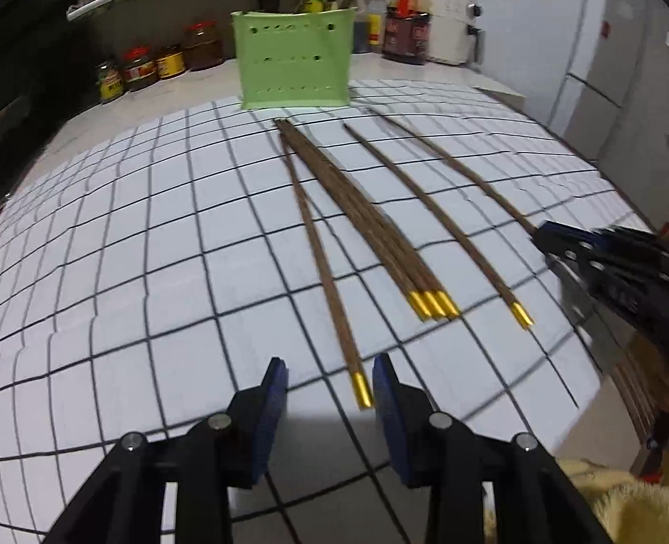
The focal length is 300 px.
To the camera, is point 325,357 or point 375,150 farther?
point 375,150

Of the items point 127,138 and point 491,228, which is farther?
point 127,138

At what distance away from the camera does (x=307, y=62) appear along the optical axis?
28.8cm

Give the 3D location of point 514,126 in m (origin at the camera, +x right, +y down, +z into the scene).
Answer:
(0.286, -0.237, 0.368)

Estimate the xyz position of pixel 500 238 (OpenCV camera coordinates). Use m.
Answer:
(0.121, -0.026, 0.193)

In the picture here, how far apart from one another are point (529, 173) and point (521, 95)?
0.611m

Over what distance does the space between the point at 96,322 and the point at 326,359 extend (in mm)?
139

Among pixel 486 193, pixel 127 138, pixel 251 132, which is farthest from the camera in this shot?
pixel 127 138

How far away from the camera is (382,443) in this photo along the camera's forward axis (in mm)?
109

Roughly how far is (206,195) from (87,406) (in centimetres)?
16.9

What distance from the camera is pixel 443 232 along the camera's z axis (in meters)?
0.189

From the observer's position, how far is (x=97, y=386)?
0.110m

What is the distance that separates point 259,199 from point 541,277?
0.690ft

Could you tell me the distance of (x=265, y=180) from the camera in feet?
0.721

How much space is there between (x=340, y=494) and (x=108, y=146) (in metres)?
0.457

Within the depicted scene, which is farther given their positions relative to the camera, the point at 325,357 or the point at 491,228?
the point at 491,228

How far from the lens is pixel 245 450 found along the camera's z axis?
2.56 inches

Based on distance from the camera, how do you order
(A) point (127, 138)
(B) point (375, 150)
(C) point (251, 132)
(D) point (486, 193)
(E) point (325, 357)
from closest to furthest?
(E) point (325, 357) < (D) point (486, 193) < (B) point (375, 150) < (C) point (251, 132) < (A) point (127, 138)

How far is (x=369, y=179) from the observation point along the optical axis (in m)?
0.224

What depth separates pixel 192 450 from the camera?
0.191 feet

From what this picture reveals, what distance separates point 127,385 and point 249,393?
81 millimetres

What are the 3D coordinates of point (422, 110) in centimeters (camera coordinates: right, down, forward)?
(11.7, -21.5, 34.1)

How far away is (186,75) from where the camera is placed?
53.5cm
